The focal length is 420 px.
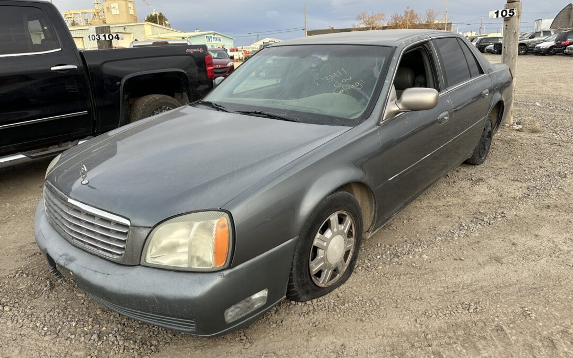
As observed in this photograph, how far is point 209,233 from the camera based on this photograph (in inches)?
75.8

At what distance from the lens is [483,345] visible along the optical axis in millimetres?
2248

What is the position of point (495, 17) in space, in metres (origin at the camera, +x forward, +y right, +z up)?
(7.27, 3.66, 2.83)

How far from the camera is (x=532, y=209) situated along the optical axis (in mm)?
3965

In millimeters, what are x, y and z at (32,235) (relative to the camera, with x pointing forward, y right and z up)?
(3570, -2185, -488)

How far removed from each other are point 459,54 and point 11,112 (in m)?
4.62

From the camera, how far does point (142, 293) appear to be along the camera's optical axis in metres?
1.94

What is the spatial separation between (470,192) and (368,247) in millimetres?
1724

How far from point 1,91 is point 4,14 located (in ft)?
2.91

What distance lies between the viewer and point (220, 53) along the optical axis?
20.2 metres

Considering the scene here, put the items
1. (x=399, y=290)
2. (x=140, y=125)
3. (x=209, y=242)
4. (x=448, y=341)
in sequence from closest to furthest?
1. (x=209, y=242)
2. (x=448, y=341)
3. (x=399, y=290)
4. (x=140, y=125)

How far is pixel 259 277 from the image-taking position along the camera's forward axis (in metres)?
2.07

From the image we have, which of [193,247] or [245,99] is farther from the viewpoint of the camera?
[245,99]

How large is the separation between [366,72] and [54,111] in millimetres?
3468

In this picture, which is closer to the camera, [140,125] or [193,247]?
[193,247]

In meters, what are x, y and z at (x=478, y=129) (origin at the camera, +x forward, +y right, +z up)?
(4.46, 2.06, 0.53)

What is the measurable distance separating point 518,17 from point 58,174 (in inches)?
291

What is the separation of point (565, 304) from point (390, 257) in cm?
112

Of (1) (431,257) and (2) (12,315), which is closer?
(2) (12,315)

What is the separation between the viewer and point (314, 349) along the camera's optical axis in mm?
2244

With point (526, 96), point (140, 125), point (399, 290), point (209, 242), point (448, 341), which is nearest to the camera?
point (209, 242)

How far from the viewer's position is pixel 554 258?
310 cm

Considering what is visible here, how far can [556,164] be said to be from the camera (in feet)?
17.1
